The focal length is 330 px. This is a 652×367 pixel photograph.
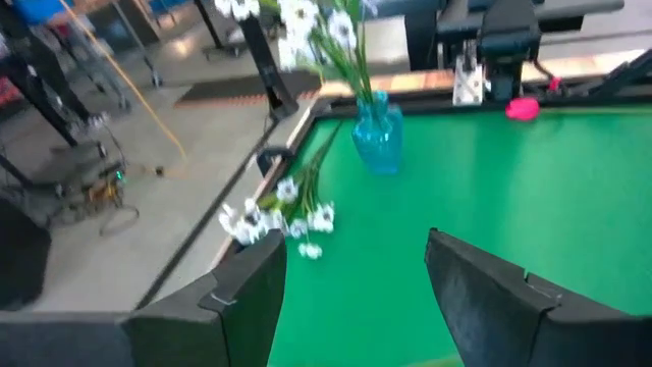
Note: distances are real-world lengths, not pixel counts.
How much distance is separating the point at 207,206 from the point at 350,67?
5.833ft

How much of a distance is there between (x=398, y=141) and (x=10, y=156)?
403.5 centimetres

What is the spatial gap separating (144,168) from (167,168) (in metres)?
0.245

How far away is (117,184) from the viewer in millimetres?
2439

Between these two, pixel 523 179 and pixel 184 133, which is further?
pixel 184 133

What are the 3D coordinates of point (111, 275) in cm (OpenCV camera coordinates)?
(-116.9, 48.0, 175.7)

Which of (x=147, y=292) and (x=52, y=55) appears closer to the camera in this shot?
(x=147, y=292)

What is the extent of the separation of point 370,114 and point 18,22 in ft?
10.302

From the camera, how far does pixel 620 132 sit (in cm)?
47.1

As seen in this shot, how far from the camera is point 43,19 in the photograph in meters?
2.867

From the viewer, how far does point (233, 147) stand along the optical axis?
240.1cm

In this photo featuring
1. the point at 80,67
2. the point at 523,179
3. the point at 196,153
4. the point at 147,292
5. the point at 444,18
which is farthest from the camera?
the point at 80,67

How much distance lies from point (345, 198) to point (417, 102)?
0.272 meters

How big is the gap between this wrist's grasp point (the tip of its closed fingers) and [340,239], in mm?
360

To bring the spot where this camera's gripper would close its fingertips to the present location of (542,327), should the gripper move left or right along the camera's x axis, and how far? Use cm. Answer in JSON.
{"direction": "right", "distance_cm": 2.7}

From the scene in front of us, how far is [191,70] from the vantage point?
3878mm

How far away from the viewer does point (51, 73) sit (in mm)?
2459

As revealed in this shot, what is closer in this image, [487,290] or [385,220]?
[487,290]

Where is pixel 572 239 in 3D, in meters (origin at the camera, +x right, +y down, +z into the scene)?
(0.280, 0.060, 0.375)

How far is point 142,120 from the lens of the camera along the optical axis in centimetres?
317.1

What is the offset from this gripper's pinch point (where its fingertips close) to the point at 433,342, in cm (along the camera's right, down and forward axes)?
(9.7, 14.0, 22.6)

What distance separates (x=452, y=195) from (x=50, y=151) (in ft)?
12.015

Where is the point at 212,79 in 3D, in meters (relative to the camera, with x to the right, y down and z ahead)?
(-1.242, -1.146, 3.503)

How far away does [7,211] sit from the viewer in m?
1.893

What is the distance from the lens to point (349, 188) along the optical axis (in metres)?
0.536

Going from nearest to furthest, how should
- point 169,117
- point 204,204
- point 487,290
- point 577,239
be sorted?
1. point 487,290
2. point 577,239
3. point 204,204
4. point 169,117

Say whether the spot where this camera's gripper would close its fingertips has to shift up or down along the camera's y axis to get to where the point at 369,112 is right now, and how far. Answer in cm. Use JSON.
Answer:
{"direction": "up", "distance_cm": 12.6}
